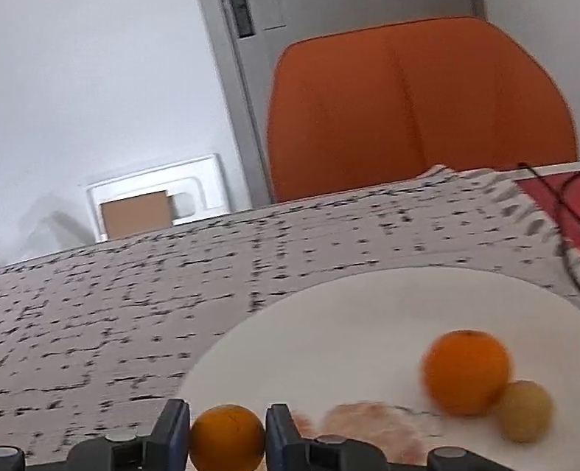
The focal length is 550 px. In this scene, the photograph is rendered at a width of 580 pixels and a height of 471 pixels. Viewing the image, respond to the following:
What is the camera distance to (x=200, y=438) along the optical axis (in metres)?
0.120

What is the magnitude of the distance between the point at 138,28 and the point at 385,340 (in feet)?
5.217

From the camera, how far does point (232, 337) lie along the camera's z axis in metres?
0.288

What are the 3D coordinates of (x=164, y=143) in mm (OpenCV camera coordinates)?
(-405, -306, 1758)

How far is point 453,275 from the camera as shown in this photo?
300 mm

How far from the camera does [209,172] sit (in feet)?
5.815

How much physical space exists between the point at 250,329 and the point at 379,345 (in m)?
0.071

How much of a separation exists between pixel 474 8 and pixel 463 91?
40.29 inches

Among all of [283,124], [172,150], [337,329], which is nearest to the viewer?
[337,329]

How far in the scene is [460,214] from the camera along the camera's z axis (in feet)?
1.497

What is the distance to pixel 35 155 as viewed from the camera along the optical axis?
1754 millimetres

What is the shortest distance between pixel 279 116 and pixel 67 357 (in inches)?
19.06

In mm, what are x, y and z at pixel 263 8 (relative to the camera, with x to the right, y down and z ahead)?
(-69, -705, 1607)

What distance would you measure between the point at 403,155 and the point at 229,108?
1.014 meters

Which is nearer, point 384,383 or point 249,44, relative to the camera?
point 384,383

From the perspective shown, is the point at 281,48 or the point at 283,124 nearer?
the point at 283,124

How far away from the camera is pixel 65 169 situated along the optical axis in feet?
5.828

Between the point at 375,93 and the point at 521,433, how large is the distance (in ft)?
2.164

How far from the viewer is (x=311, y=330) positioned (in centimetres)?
29.9

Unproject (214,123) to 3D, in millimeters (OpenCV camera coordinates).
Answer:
(-239, -363, 1739)

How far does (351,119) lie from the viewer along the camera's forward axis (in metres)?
0.782

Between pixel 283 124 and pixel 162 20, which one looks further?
pixel 162 20

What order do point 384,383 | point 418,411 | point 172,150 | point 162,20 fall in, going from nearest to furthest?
point 418,411 < point 384,383 < point 162,20 < point 172,150
